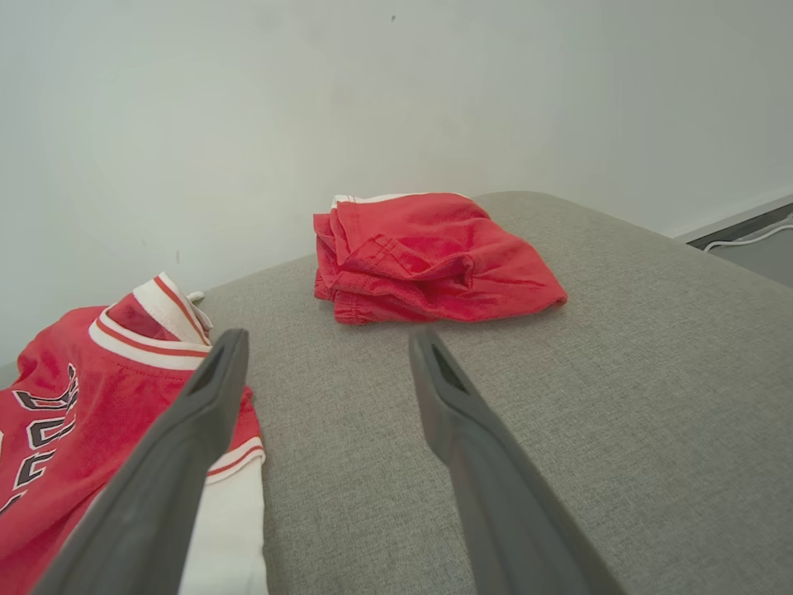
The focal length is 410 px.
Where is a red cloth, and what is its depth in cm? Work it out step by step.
Position in the image: (421, 263)
Endpoints: (318, 260), (538, 255)
Apparent size = √((538 − 318)² + (260 − 255)²) = 220 px
Real size ≈ 15.0 cm
Depth = focal length × real size ÷ apparent size = 410 × 15.0 ÷ 220 = 28.0 cm
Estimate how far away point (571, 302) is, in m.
0.26
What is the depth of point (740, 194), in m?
0.69
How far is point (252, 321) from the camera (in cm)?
32.6
